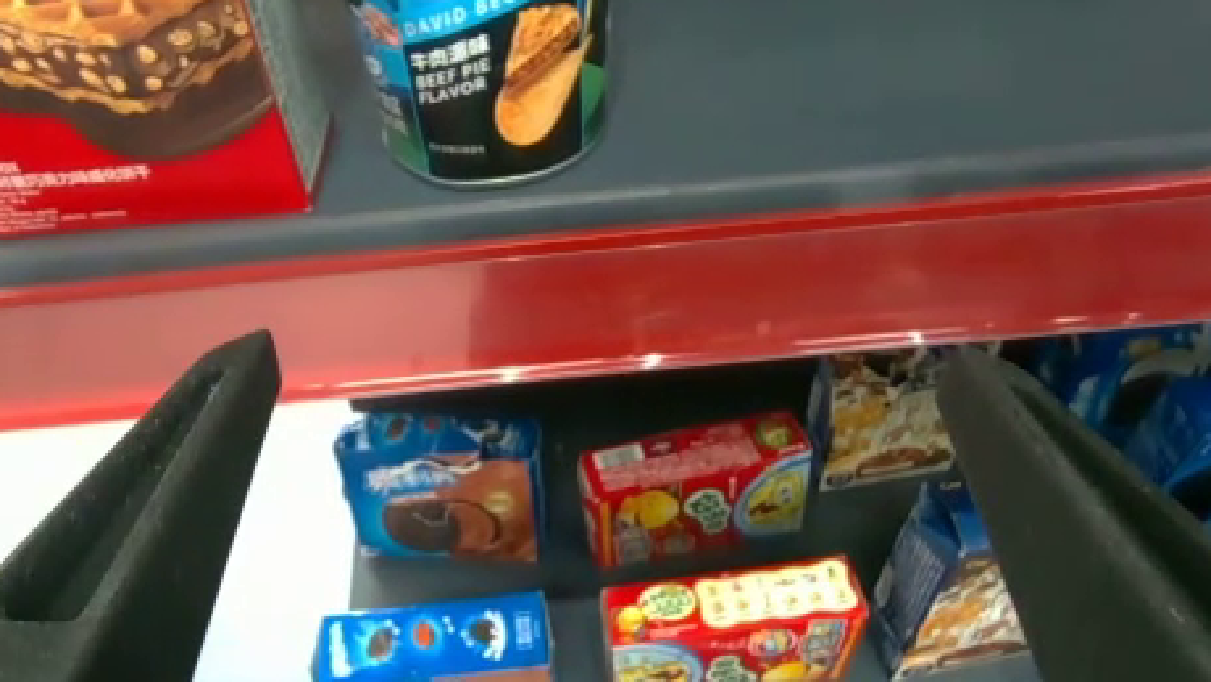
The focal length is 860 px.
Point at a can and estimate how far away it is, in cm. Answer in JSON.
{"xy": [477, 3], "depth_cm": 20.7}
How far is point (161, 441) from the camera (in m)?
0.101
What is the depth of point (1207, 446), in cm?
50.0
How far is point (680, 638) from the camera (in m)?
0.494
